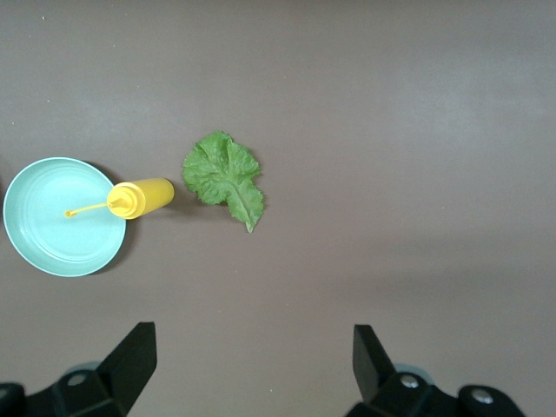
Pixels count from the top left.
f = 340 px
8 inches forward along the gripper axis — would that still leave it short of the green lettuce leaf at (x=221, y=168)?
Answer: yes
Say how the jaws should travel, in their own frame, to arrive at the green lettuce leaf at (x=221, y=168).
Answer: 8.2 centimeters to the left, 8.1 centimeters up, 39.7 centimeters forward
